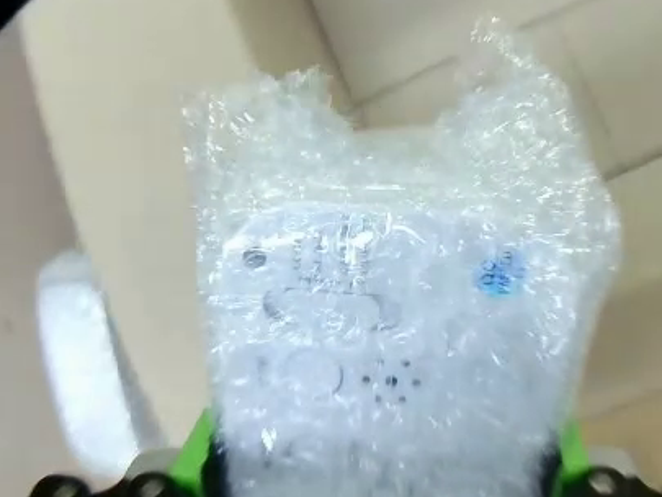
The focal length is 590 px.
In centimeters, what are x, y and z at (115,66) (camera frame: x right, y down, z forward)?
(-10.6, -8.8, 26.7)

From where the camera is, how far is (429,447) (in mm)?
119

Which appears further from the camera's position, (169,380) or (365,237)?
(169,380)

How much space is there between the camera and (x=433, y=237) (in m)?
0.11

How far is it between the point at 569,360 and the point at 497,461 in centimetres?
2.7

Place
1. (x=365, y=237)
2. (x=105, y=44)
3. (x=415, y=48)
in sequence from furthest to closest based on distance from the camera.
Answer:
(x=415, y=48)
(x=105, y=44)
(x=365, y=237)

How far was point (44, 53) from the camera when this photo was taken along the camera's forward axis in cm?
28.1

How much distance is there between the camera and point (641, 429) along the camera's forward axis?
270mm

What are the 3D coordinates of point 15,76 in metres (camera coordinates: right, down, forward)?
(-0.275, -0.146, 0.450)

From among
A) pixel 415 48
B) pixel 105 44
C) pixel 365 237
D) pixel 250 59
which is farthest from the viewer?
pixel 415 48

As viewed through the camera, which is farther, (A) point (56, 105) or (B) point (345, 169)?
(A) point (56, 105)

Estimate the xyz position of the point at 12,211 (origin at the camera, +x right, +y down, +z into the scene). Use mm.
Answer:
(-283, -30, 475)

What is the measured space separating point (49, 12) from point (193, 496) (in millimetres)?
271

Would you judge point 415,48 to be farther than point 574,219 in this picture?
Yes

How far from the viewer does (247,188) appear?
117 millimetres

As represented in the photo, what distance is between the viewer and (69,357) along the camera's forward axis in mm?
399

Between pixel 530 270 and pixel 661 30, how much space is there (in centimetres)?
24.0

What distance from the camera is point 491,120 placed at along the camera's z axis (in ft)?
0.41

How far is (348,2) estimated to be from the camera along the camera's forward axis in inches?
13.00

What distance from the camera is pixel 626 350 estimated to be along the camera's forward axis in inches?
11.89

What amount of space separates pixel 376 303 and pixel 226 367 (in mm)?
34

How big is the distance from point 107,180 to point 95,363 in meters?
0.17

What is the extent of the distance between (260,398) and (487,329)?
0.05 meters
